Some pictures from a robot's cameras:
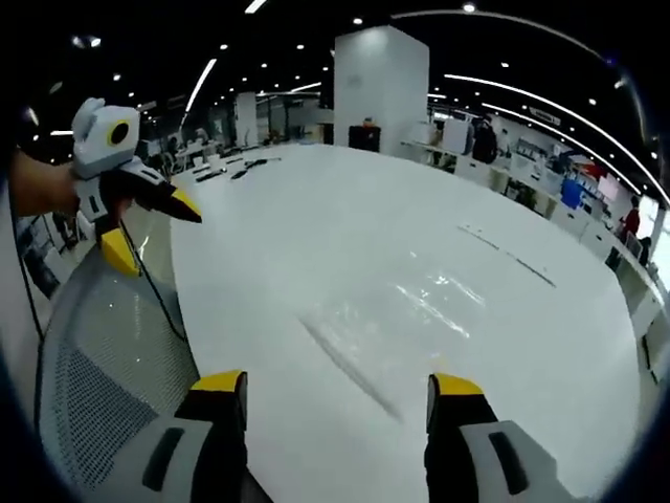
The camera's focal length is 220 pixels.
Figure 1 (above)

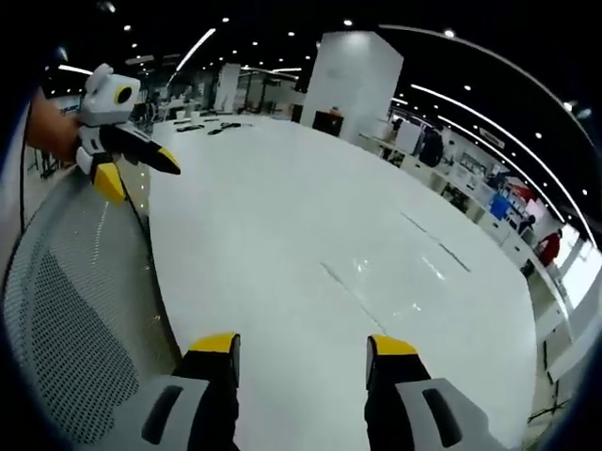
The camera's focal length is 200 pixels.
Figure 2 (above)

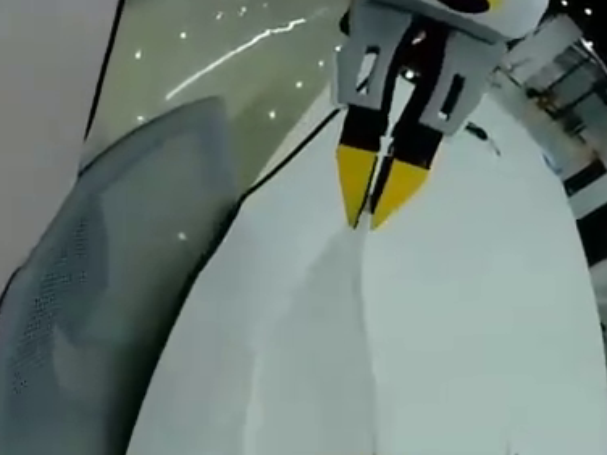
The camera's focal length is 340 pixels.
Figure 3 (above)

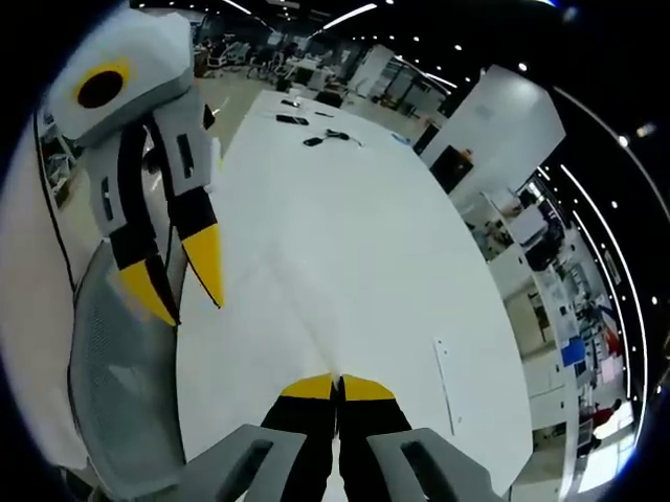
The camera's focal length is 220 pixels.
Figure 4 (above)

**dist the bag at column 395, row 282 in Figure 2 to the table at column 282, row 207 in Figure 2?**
25.1 cm

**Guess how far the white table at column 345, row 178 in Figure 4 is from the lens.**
75.9 cm

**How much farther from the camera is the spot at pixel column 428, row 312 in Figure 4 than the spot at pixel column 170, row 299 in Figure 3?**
18.6 cm

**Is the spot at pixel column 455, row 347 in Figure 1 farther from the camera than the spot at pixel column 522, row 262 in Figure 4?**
no

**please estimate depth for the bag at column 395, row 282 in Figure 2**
29.6 cm

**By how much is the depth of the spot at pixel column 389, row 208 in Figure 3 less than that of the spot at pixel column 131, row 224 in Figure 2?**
5.7 cm

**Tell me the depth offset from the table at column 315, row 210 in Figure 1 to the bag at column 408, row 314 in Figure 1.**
-24.6 cm

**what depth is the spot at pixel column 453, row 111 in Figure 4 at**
240.0 cm

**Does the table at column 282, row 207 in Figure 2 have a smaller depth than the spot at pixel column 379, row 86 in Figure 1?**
yes

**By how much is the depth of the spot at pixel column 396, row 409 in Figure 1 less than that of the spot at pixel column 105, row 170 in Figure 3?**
10.0 cm

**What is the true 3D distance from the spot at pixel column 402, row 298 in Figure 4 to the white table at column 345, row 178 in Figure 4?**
47.6 cm

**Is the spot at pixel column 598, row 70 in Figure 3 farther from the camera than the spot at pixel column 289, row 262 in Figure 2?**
yes

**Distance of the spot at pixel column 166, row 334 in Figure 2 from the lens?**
16.6 cm

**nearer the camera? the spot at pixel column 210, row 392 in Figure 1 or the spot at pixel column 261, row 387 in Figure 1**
the spot at pixel column 210, row 392 in Figure 1

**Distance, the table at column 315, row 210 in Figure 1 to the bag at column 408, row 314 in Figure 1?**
34.8 cm

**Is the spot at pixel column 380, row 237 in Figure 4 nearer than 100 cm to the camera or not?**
yes

